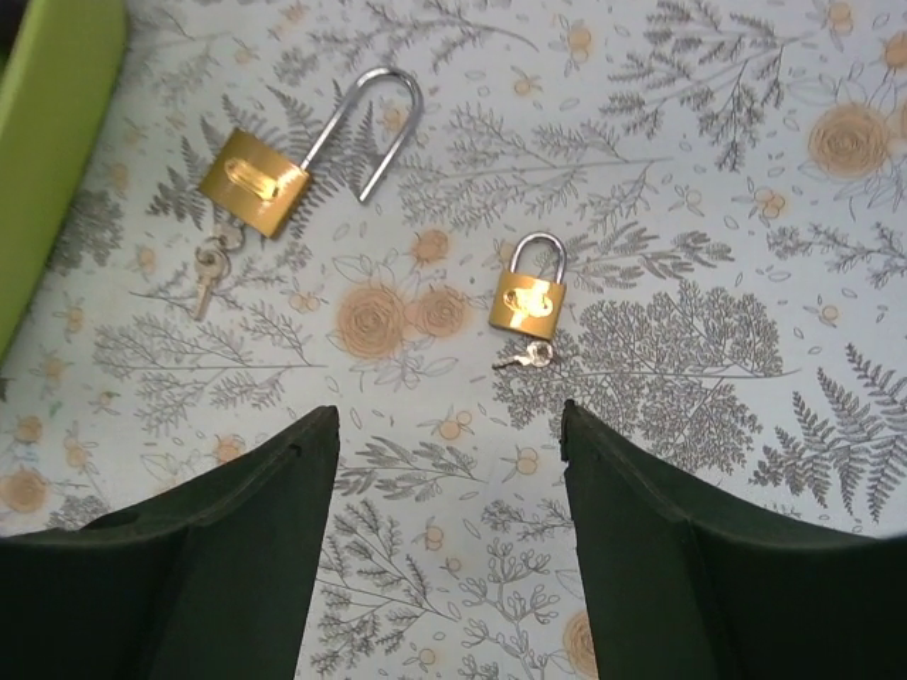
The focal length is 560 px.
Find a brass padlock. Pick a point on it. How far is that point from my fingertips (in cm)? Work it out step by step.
Where the fingertips would meet: pixel (448, 418), depth ~ 14.9 cm
Brass padlock: pixel (527, 303), depth ~ 30.4 cm
Forward = object depth - fingertip depth = 30.4 - 14.9 = 15.5 cm
Right of the fingertips ~ 4.2 cm
Down from the fingertips ~ -4.2 cm
Total distance = sqrt(forward**2 + right**2 + down**2) = sqrt(15.5**2 + 4.2**2 + (-4.2)**2) = 16.6 cm
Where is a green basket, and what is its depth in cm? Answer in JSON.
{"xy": [58, 77], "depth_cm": 29.6}
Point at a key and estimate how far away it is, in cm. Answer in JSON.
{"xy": [213, 262], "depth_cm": 34.1}
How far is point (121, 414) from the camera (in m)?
0.35
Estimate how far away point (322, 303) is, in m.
0.33
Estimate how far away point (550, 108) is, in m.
0.32
